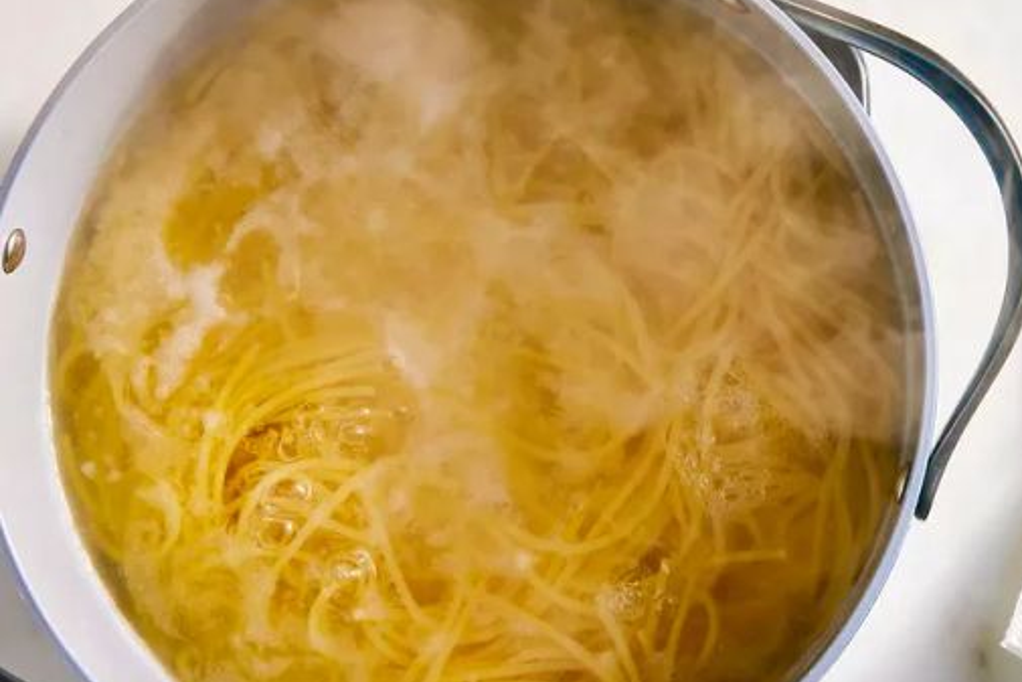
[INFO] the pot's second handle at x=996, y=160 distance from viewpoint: 58.1 centimeters
